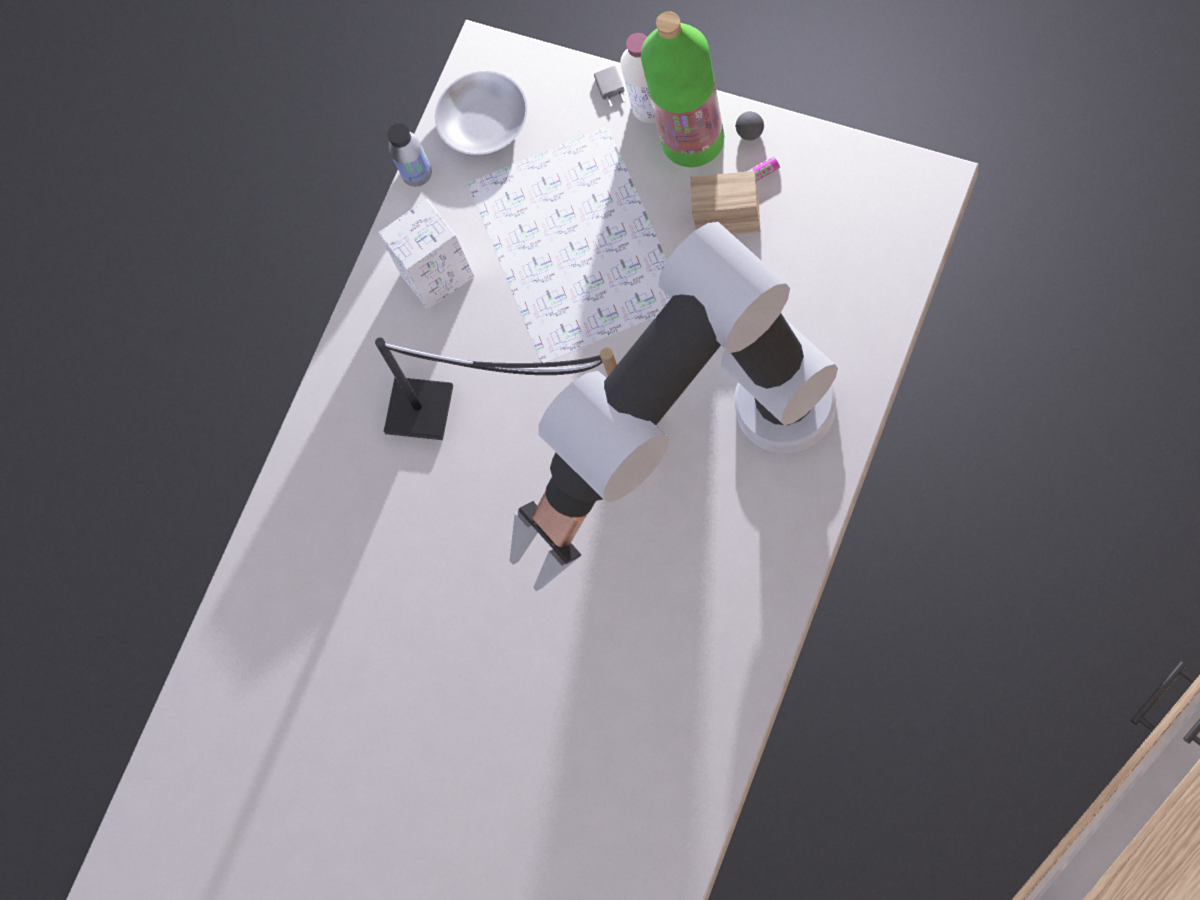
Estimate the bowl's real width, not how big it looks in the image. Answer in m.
0.13m
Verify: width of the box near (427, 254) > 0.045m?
yes
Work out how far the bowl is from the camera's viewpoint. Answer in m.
3.20m
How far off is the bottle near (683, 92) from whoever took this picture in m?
2.94m
